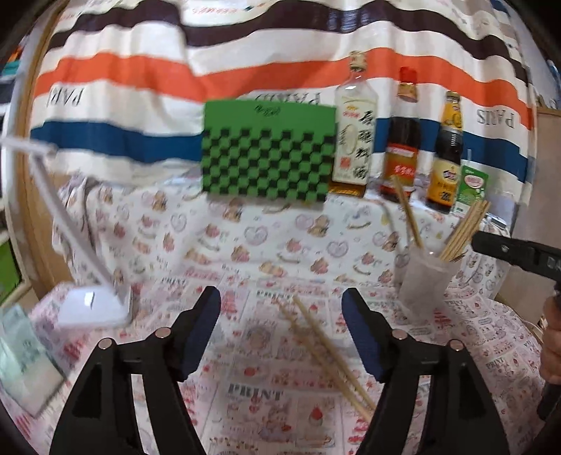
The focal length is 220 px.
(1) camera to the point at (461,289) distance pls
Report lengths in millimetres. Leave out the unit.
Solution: 332
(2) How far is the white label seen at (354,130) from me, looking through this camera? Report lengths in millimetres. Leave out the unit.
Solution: 286
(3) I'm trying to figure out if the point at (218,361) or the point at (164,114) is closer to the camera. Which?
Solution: point at (218,361)
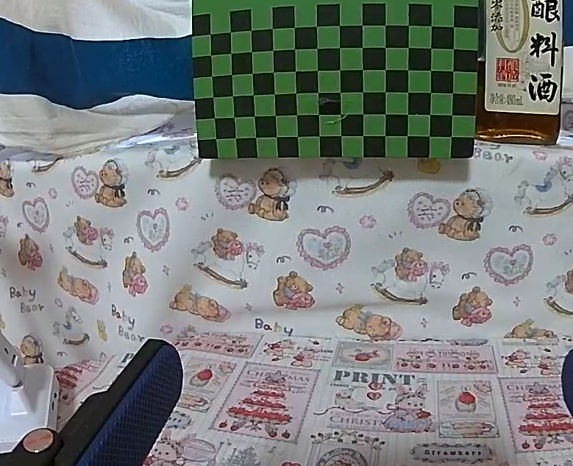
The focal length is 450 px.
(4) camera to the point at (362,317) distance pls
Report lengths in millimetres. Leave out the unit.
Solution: 328
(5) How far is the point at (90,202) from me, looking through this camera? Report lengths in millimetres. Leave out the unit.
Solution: 339
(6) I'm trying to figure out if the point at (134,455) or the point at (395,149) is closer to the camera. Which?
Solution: point at (134,455)
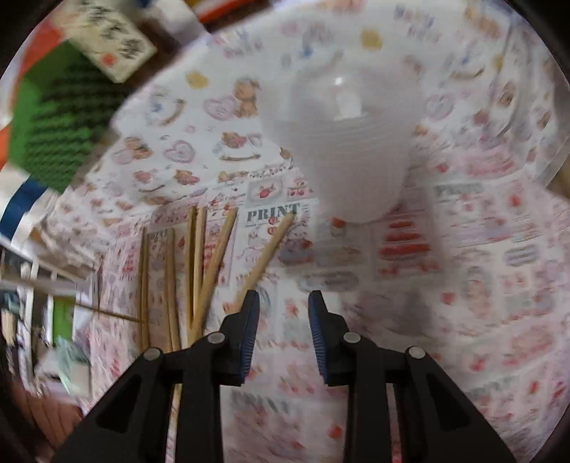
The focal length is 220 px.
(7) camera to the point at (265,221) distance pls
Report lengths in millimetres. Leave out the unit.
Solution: 199
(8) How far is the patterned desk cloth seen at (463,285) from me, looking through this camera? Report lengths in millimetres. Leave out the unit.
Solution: 114
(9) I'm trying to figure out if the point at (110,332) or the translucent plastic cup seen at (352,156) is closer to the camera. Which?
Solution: translucent plastic cup seen at (352,156)
